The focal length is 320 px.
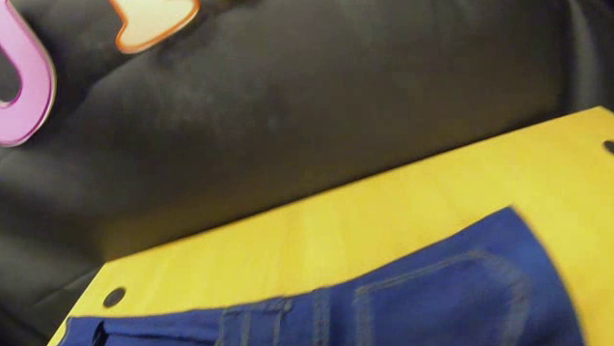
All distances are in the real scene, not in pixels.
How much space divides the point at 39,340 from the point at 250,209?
0.897m

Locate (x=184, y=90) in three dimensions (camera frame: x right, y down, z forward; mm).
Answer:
(-163, -139, 402)

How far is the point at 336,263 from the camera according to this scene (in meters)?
0.370

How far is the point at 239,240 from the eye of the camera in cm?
48.2

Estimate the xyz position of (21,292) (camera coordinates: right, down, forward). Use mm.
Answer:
(-740, 326, 497)

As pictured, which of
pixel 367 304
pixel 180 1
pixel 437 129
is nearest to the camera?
pixel 367 304

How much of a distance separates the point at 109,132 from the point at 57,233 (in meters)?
0.287

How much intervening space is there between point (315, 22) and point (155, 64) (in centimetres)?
22.6

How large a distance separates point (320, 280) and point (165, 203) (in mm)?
305

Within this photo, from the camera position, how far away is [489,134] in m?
0.475

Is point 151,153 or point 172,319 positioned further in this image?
point 151,153

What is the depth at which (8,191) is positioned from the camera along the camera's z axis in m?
0.400

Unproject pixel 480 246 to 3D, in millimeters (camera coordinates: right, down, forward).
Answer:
(175, 71, 266)

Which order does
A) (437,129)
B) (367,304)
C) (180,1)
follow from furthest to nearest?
(437,129) → (180,1) → (367,304)

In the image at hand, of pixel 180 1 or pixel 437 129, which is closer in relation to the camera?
pixel 180 1

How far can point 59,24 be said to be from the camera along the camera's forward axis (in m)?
0.321

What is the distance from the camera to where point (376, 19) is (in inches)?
14.85

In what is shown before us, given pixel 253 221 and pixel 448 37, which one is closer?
pixel 448 37

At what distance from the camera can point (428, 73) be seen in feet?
1.360

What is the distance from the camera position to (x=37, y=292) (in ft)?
1.670

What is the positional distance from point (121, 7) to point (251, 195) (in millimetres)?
398

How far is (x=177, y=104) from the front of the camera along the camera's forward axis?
1.345 ft

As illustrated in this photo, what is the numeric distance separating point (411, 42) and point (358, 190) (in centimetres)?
27.6
